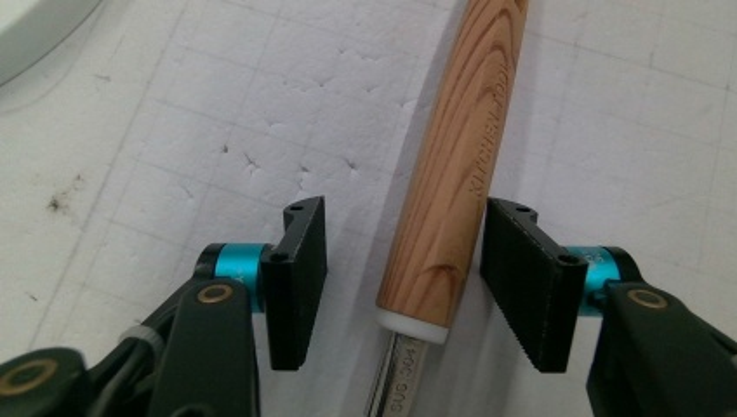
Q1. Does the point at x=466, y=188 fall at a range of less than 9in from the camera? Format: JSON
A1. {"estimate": true}

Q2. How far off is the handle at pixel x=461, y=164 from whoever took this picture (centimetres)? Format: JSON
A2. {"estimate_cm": 9.2}

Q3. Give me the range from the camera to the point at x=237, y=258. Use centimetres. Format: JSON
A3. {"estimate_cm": 7.4}

